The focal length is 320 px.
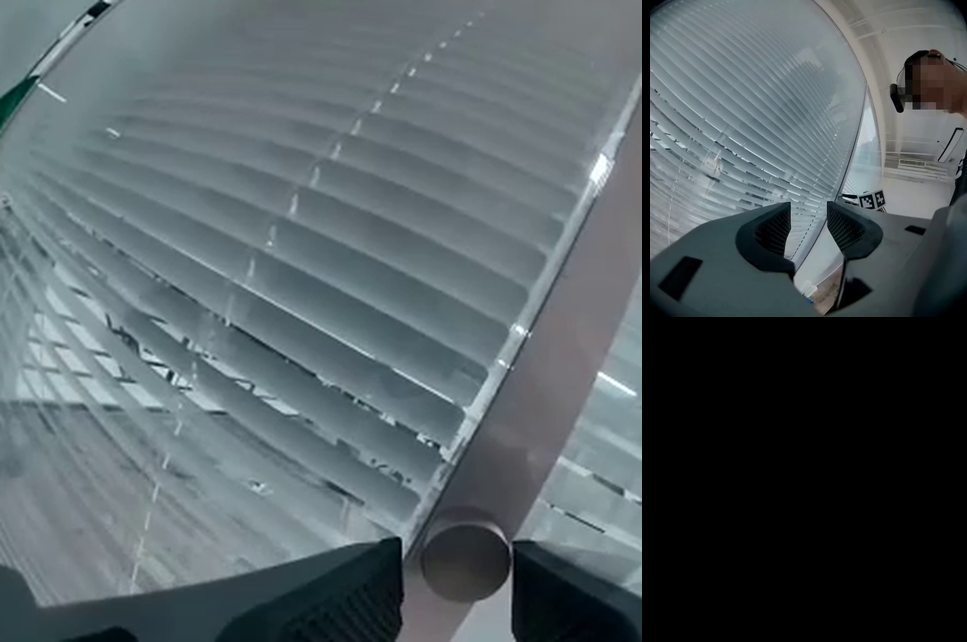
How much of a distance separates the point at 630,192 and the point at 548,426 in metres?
0.116

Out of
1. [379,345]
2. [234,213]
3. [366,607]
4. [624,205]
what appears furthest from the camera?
[234,213]

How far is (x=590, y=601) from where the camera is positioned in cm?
3.5

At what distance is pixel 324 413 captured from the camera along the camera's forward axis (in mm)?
173

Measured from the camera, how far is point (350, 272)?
185 mm

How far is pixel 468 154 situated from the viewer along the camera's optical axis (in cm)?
17.6

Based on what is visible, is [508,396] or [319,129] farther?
[319,129]

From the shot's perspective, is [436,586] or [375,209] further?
[375,209]

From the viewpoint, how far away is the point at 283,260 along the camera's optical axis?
0.206 m

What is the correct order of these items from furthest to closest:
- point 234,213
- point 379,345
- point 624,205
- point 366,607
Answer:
point 234,213 → point 379,345 → point 624,205 → point 366,607

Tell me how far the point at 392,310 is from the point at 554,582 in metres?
0.143

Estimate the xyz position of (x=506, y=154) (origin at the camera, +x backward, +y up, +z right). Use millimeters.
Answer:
(-166, 108, 103)

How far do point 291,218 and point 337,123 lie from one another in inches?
3.15

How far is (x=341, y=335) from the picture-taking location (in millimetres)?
178

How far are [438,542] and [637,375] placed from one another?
0.146 m

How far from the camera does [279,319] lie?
0.649 ft

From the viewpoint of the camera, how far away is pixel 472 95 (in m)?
0.188

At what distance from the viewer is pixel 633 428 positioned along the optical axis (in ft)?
0.353

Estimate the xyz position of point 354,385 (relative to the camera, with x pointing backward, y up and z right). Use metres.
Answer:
(-0.169, -0.034, 0.017)

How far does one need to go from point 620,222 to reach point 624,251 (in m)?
0.015

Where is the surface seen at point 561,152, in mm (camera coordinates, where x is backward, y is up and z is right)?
(-152, 114, 135)

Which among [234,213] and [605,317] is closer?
[605,317]
